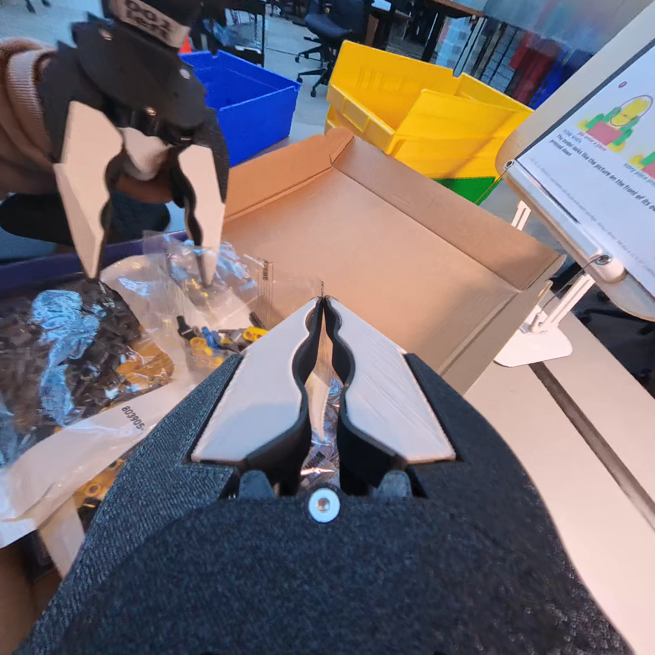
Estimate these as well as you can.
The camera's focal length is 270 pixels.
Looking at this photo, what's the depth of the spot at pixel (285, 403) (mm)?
I'd say 77 mm.

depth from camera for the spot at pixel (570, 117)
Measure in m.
Close to 0.332 m.

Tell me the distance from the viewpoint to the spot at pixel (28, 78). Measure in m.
Close to 0.199 m.

